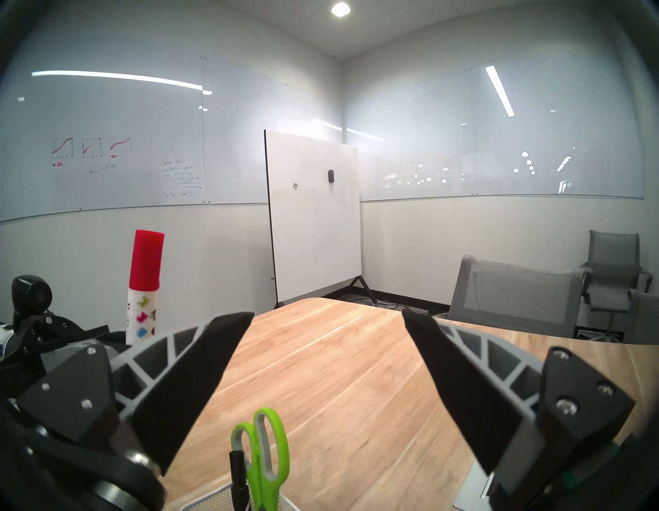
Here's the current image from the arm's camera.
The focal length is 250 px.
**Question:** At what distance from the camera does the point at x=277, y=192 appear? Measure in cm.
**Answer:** 210.0

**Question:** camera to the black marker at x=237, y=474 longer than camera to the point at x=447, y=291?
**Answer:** No

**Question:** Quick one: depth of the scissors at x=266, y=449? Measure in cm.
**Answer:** 21.4

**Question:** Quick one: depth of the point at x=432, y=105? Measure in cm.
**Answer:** 231.7

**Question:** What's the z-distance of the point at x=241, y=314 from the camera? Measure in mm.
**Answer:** 104

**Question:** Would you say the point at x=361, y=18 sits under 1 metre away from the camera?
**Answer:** No

